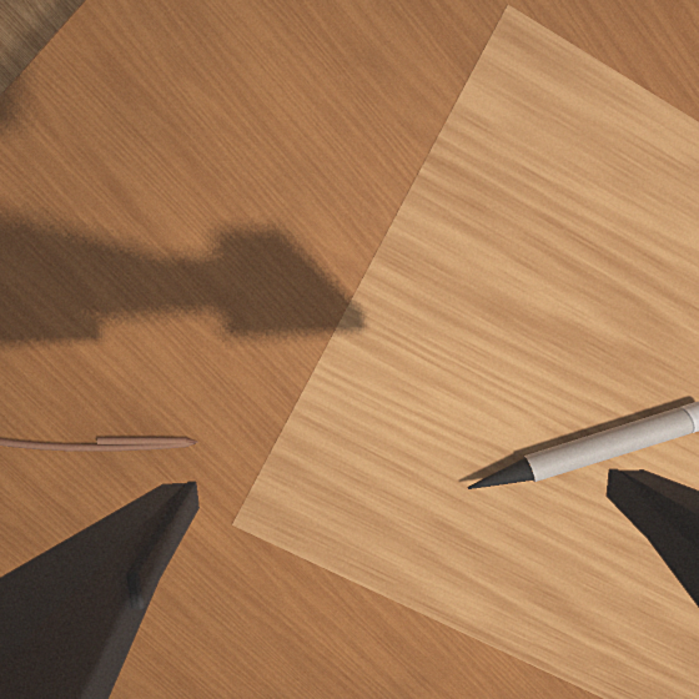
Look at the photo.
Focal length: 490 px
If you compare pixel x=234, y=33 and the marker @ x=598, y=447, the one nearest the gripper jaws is the marker @ x=598, y=447.
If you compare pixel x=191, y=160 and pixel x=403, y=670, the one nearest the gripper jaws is pixel x=191, y=160.
